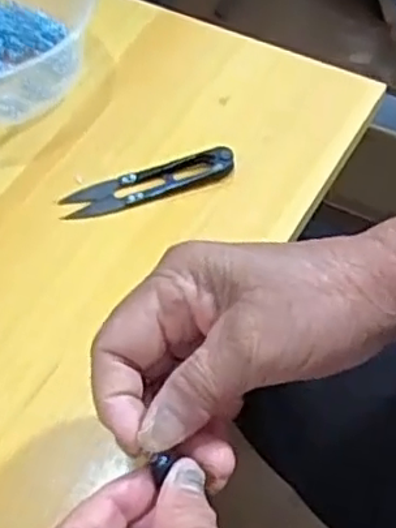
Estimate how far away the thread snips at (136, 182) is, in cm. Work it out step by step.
Edge pixels: (61, 206), (233, 153)
True size ~ 10.6 cm
Apparent size = sqrt((233 - 61)**2 + (206 - 153)**2) = 180 px
Focal length ~ 740 px
Distance from the camera = focal length * true size / apparent size = 740 * 10.6 / 180 = 43.6 cm
